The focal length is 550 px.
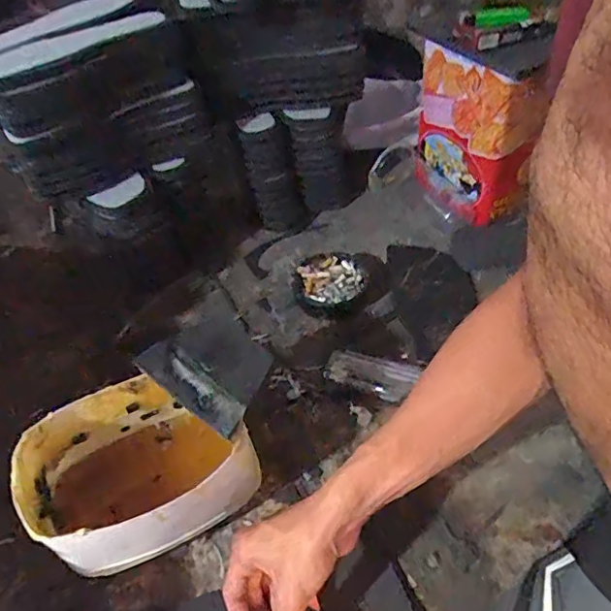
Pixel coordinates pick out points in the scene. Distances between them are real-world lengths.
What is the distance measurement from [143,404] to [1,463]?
16.9 centimetres

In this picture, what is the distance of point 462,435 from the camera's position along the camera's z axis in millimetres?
418

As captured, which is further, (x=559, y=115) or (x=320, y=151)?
(x=320, y=151)

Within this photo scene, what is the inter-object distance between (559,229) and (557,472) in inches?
17.75

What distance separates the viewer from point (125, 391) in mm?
507

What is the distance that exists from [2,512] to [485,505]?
47.8 cm

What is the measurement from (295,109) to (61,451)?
550 millimetres

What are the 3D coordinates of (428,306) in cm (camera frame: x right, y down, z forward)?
(16.1, 0.2, 72.0)

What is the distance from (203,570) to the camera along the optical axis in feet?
1.68

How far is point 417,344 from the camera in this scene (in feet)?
2.21

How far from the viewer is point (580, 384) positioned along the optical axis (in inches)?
9.27

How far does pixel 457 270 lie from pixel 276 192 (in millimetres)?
298

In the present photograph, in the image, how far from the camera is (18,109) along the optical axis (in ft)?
1.98

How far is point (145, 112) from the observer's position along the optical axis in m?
0.68

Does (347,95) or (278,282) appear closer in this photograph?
(278,282)

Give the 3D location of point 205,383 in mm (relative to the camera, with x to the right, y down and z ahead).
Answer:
(-87, 68, 477)

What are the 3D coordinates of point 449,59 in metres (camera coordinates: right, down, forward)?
(0.192, -0.327, 0.730)

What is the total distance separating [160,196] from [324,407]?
0.35 metres

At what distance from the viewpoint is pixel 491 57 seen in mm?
666

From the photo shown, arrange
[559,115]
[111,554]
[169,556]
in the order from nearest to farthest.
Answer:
[559,115] → [111,554] → [169,556]

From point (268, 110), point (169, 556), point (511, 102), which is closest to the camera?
point (169, 556)

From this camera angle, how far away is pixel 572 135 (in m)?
0.16
